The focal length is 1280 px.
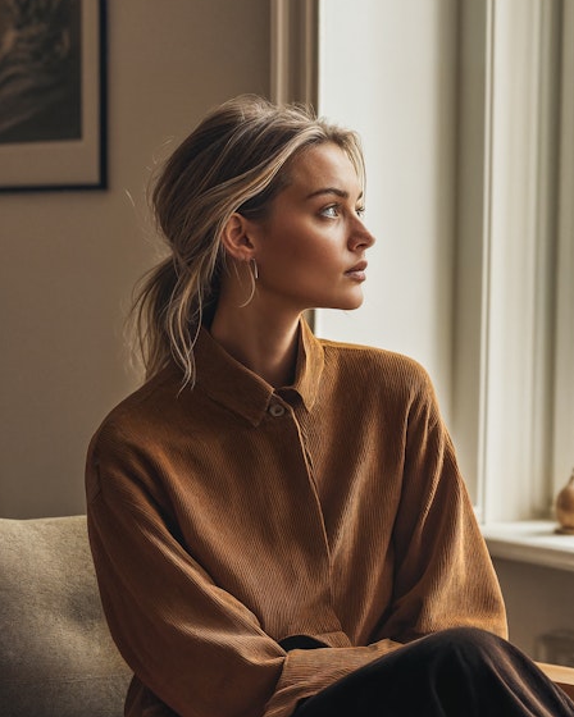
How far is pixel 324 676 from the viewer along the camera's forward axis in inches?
60.1

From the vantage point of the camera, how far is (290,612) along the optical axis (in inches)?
65.2

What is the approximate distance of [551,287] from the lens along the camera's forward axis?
2.43m

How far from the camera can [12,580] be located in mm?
1727

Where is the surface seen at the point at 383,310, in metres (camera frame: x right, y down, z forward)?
(0.17, -0.08, 2.24)

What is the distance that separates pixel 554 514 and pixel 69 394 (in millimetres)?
956

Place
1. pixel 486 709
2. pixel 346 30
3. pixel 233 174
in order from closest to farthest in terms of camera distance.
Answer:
pixel 486 709, pixel 233 174, pixel 346 30

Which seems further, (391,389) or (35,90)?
(35,90)

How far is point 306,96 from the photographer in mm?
2066

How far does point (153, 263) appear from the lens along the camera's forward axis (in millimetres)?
2330

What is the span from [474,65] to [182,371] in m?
0.93

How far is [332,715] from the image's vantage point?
142cm

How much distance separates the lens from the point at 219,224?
1658 millimetres

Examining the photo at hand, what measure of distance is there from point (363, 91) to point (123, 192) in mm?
494

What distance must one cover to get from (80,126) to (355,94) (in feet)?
1.84

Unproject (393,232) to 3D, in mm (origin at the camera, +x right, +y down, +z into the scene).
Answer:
(189, -223, 2251)

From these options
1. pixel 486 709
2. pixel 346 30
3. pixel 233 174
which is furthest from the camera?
pixel 346 30

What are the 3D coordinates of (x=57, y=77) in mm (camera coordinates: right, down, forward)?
(-434, -531, 2420)

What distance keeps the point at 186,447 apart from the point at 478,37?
106 cm

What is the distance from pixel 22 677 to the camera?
65.9 inches

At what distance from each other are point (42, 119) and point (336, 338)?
755 millimetres

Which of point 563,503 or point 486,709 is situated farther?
point 563,503
